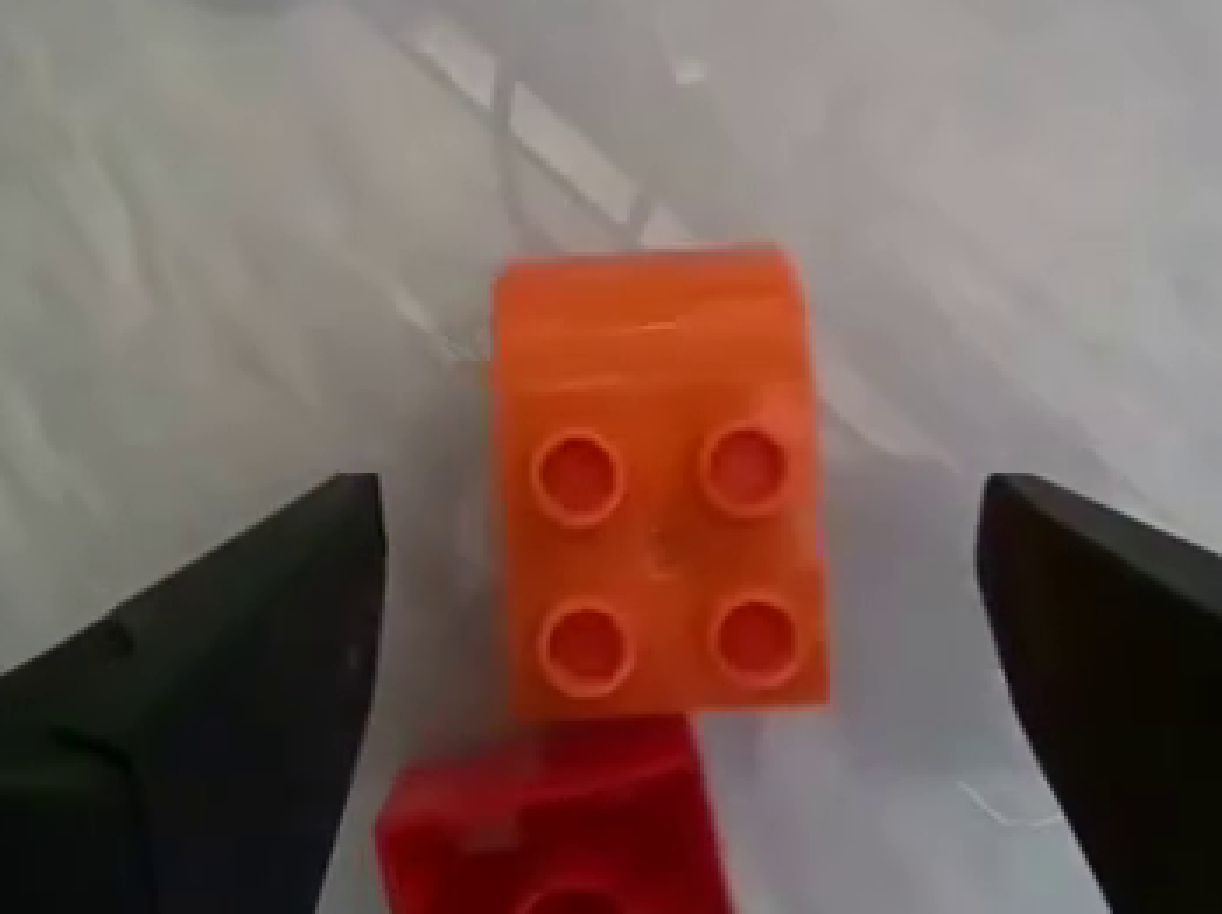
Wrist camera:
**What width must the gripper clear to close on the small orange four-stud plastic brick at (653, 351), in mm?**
About 31 mm

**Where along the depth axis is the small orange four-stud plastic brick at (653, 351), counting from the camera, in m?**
About 0.113 m

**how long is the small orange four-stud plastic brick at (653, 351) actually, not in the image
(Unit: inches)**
About 1.8 in

